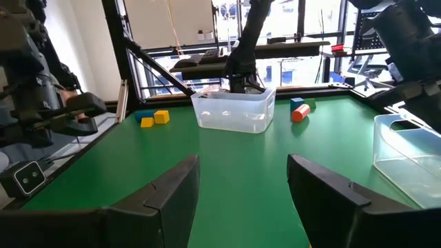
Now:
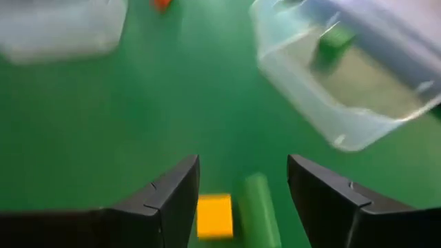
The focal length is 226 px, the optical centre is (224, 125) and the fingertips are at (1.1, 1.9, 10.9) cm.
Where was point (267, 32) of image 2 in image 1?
[386, 142]
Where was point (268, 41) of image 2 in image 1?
[386, 151]
